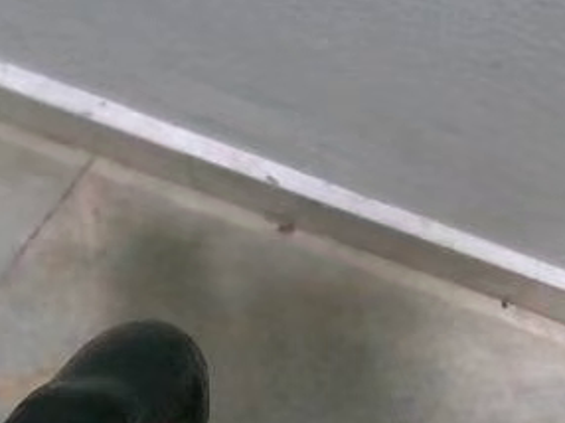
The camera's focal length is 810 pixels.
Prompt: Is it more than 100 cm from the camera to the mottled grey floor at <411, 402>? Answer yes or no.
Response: no

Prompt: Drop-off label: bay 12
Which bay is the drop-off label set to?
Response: The drop-off label is set to bay 12.

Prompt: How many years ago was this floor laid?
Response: I can't tell from the photo when the floor was laid.

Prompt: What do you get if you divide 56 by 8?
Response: Dividing 56 by 8 gives 7.

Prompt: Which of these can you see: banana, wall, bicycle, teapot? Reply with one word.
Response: Wall

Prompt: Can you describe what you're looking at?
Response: I see a grey wall with a pale strip along its base, meeting a mottled tiled floor, with a dark rounded shape poking in at the lower left.

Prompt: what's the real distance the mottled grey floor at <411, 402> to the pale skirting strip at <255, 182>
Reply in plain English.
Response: ~22.5 cm

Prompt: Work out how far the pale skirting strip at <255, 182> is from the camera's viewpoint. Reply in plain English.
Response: I'd estimate 65.7 cm.

